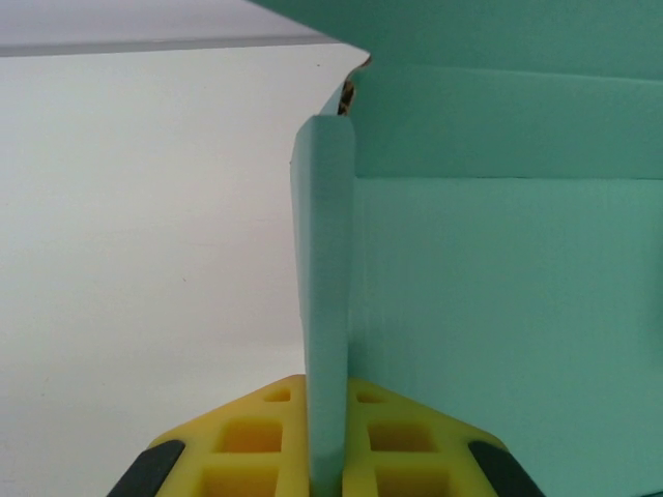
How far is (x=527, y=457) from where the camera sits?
0.405ft

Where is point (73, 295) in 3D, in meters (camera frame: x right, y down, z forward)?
(-0.173, 0.032, 0.273)

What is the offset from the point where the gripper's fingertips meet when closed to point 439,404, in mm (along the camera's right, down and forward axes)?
(32, 12, 29)

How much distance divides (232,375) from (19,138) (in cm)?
27.7

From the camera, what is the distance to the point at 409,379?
0.400 feet

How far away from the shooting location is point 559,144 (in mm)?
125

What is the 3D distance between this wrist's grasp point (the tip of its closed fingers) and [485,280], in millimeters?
65

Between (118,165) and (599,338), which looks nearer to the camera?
(599,338)

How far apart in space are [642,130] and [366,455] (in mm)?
127

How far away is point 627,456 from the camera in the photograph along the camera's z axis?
4.97 inches

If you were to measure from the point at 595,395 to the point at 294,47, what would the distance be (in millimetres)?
383

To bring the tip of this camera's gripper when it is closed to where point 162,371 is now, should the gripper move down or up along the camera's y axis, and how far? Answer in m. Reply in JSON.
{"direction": "down", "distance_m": 0.042}

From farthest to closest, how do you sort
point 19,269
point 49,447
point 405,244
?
point 19,269 > point 49,447 > point 405,244

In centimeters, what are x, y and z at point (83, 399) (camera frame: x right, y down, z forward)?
(-14.7, 9.1, 24.3)

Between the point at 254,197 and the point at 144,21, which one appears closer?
the point at 254,197

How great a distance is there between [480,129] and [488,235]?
0.110ft

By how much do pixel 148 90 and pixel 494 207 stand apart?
0.344 meters

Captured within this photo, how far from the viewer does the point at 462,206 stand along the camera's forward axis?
0.132 metres

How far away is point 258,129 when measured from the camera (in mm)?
346

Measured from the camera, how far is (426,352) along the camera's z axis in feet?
0.407

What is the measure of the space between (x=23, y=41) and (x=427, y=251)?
1.567 ft

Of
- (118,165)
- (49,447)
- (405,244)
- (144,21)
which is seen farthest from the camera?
(144,21)

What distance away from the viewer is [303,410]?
74 millimetres

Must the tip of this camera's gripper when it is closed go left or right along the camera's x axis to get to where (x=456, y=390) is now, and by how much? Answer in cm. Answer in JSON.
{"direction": "right", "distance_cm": 3.7}

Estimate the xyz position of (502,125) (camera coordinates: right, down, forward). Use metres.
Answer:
(0.052, -0.037, 0.120)

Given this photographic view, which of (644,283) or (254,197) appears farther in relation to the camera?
(254,197)

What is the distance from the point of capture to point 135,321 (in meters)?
0.266
